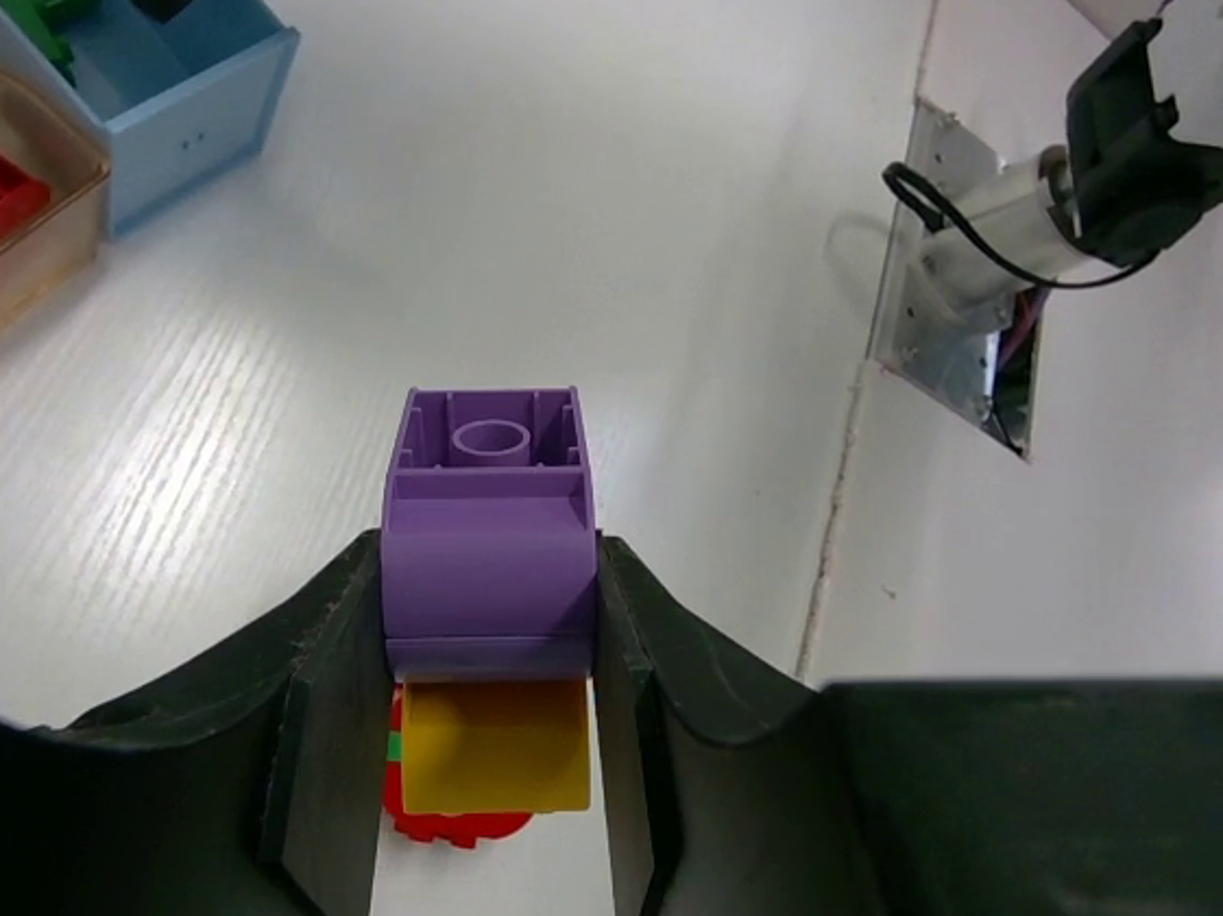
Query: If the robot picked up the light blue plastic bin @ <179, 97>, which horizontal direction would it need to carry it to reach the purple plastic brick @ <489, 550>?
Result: Right.
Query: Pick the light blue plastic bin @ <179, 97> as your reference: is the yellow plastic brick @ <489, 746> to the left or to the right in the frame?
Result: Right.
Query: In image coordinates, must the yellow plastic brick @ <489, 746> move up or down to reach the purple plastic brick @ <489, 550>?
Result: Up.
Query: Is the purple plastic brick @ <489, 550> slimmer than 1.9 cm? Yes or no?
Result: No.
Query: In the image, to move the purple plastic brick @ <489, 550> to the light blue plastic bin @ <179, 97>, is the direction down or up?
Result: Up.
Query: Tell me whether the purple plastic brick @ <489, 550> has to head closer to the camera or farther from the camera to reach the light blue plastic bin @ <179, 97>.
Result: Farther.
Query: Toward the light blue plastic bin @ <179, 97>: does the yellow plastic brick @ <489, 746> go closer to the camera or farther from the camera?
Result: Farther.
